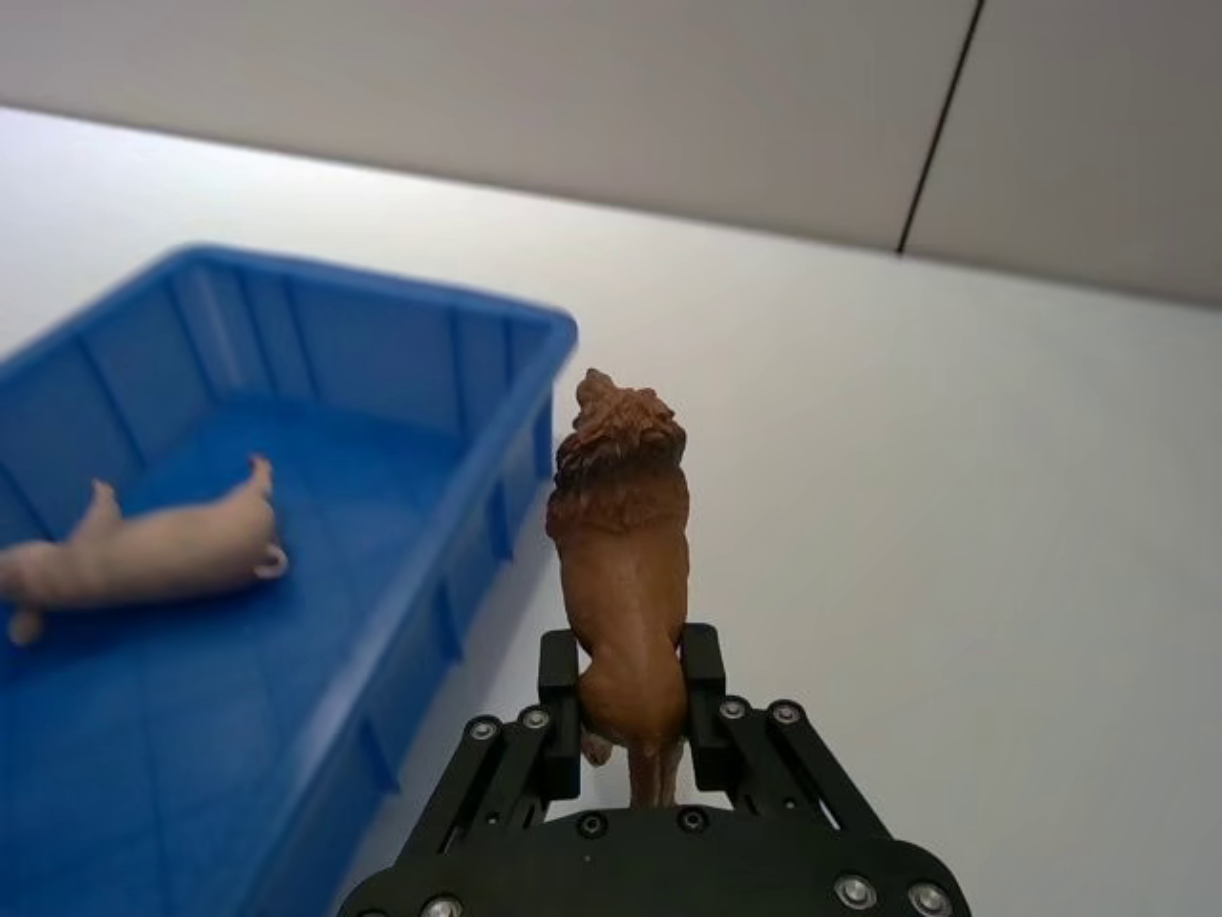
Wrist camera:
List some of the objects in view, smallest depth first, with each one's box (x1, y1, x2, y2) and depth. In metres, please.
1. blue plastic bin: [0, 248, 577, 917], 0.230 m
2. pink pig figurine: [0, 455, 288, 646], 0.254 m

